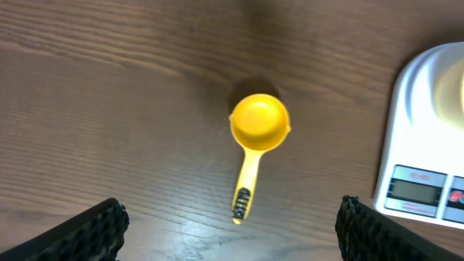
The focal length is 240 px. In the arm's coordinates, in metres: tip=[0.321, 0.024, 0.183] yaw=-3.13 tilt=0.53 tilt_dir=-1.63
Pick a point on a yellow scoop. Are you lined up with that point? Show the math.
Yellow scoop: at (259, 124)
Going straight down, the gripper lands at: (225, 169)
Offset right in the image ≈ 0.040 m
Offset up in the image ≈ 0.055 m
Image right, in the arm's axes = (cos(yaw), sin(yaw)) = (cos(-3.13), sin(-3.13)) = (-1.000, -0.012)
Image up, in the arm's axes = (-sin(yaw), cos(yaw)) = (0.012, -1.000)
Move = offset right × image right + offset up × image up = 0.040 × (-1.000, -0.012) + 0.055 × (0.012, -1.000) = (-0.039, -0.055) m
Goal = tip + move = (0.321, 0.024) + (-0.039, -0.055) = (0.282, -0.031) m
Length of the move = √((-0.039)² + (-0.055)²) = 0.067 m
Lined up (within 0.02 m)? 0.067 ≥ 0.02, so no
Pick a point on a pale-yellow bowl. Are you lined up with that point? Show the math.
Pale-yellow bowl: at (452, 83)
Going straight down, the gripper lands at: (225, 169)
Offset right in the image ≈ 0.223 m
Offset up in the image ≈ 0.093 m
Image right, in the arm's axes = (cos(yaw), sin(yaw)) = (cos(-3.13), sin(-3.13)) = (-1.000, -0.012)
Image up, in the arm's axes = (-sin(yaw), cos(yaw)) = (0.012, -1.000)
Move = offset right × image right + offset up × image up = 0.223 × (-1.000, -0.012) + 0.093 × (0.012, -1.000) = (-0.222, -0.096) m
Goal = tip + move = (0.321, 0.024) + (-0.222, -0.096) = (0.099, -0.072) m
Length of the move = √((-0.222)² + (-0.096)²) = 0.242 m
Lined up (within 0.02 m)? 0.242 ≥ 0.02, so no
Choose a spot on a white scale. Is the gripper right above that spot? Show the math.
White scale: at (420, 170)
Going straight down, the gripper lands at: (225, 169)
Offset right in the image ≈ 0.228 m
Offset up in the image ≈ 0.001 m
Image right, in the arm's axes = (cos(yaw), sin(yaw)) = (cos(-3.13), sin(-3.13)) = (-1.000, -0.012)
Image up, in the arm's axes = (-sin(yaw), cos(yaw)) = (0.012, -1.000)
Move = offset right × image right + offset up × image up = 0.228 × (-1.000, -0.012) + 0.001 × (0.012, -1.000) = (-0.228, -0.004) m
Goal = tip + move = (0.321, 0.024) + (-0.228, -0.004) = (0.093, 0.020) m
Length of the move = √((-0.228)² + (-0.004)²) = 0.228 m
Lined up (within 0.02 m)? 0.228 ≥ 0.02, so no
